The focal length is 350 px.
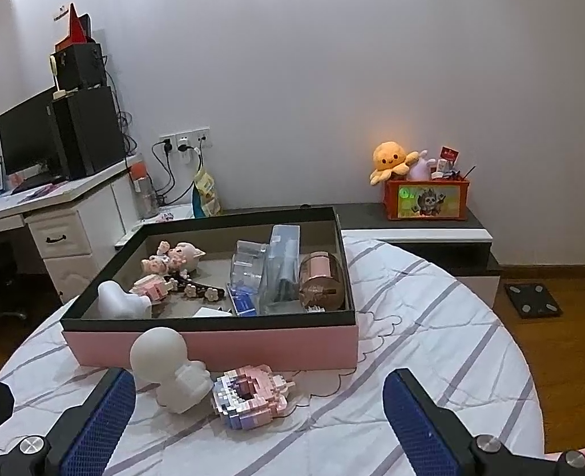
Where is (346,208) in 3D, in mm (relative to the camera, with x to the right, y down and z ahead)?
(227, -127, 1483)

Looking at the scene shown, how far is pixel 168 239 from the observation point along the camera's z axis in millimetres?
486

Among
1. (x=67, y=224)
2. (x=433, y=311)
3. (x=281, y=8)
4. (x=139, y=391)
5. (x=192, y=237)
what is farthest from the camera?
(x=281, y=8)

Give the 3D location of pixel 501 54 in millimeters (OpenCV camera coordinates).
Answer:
(913, -812, 1170)

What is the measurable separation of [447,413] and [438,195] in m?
1.305

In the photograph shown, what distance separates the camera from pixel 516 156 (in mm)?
1342

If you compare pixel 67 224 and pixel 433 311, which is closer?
pixel 433 311

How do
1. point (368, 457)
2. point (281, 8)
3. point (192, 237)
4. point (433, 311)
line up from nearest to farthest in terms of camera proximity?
point (368, 457), point (433, 311), point (192, 237), point (281, 8)

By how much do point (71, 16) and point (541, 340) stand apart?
2335 millimetres

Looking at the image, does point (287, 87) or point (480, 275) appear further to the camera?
point (287, 87)

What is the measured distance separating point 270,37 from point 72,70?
821 millimetres

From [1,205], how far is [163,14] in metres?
1.155

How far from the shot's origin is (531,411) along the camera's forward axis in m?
0.205

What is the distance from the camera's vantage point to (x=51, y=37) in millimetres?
1300

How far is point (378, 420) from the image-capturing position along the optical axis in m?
0.225

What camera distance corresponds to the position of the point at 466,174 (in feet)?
4.643

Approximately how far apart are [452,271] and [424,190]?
0.317m

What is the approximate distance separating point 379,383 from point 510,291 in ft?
5.071

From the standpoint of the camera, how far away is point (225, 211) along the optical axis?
5.205 feet

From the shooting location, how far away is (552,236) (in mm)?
1449

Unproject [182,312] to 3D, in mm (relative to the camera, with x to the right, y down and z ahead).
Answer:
(-120, 81, 369)

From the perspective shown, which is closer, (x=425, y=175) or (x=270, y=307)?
(x=270, y=307)

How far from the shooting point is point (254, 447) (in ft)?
0.704
